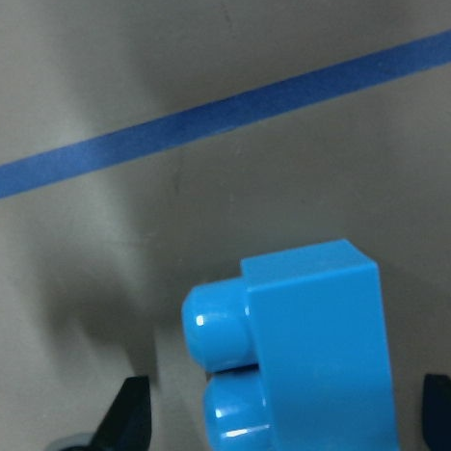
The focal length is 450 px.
Question: Please state the horizontal and vertical adjustment that aligns the gripper's axis with the blue block at column 288, row 334.
A) left: 0.2 centimetres, up: 2.8 centimetres B) left: 0.2 centimetres, down: 2.8 centimetres
Answer: A) left: 0.2 centimetres, up: 2.8 centimetres

Question: How far does the camera sit from the blue block at column 288, row 334?
A) 3.8 centimetres B) 7.0 centimetres C) 2.1 centimetres D) 12.8 centimetres
Answer: D) 12.8 centimetres

